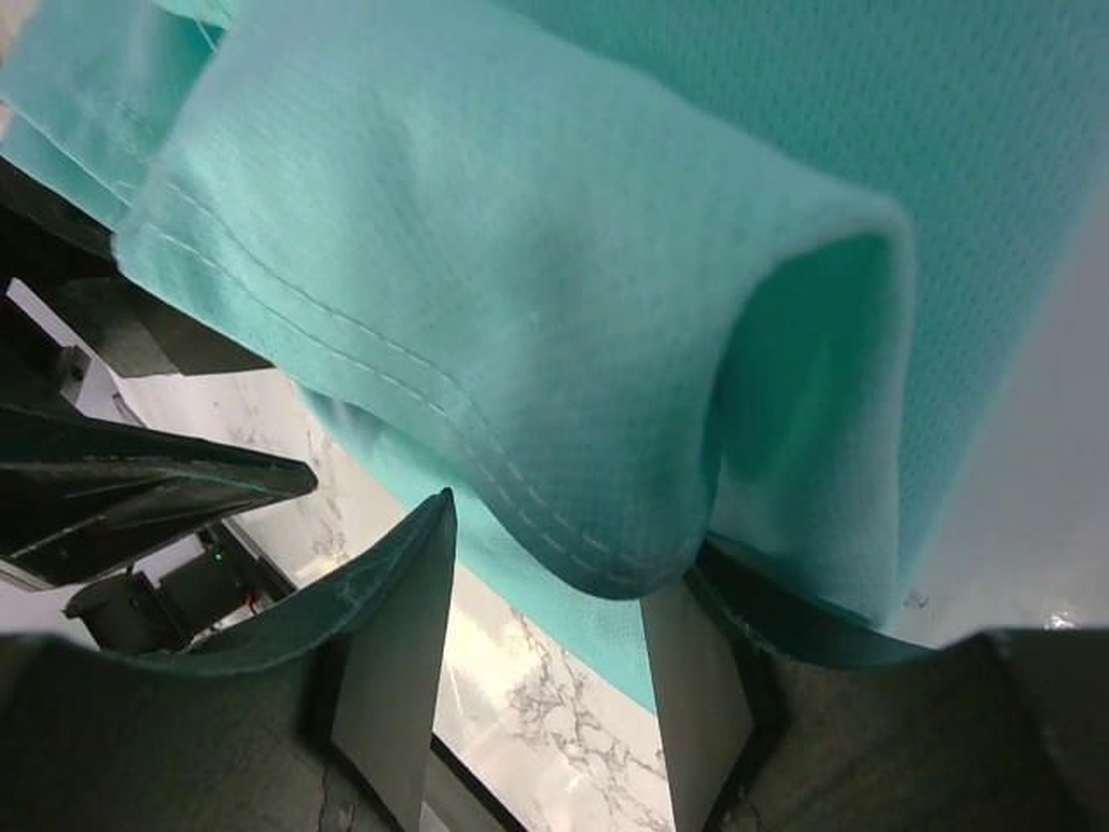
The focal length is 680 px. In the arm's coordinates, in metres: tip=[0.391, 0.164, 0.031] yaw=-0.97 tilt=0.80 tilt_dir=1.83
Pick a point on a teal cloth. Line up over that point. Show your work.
Teal cloth: at (579, 243)
Going straight down, the gripper lands at: (608, 464)
Error right in the image ~ 0.021 m, after correcting for the viewing angle (in raw pixels, the point is left of the landing spot)
Error up in the image ~ 0.071 m
Image right, in the arm's axes = (cos(yaw), sin(yaw)) = (cos(-0.97), sin(-0.97)) = (0.565, -0.825)
Image up, in the arm's axes = (-sin(yaw), cos(yaw)) = (0.825, 0.565)
Move = error right * image right + error up * image up = 0.021 * (0.565, -0.825) + 0.071 * (0.825, 0.565) = (0.070, 0.023) m
Goal = tip + move = (0.391, 0.164) + (0.070, 0.023) = (0.461, 0.187) m
Length of the move = sqrt(0.070**2 + 0.023**2) = 0.074 m
Lined up before moving (within 0.02 m)? 0.074 >= 0.02, so no
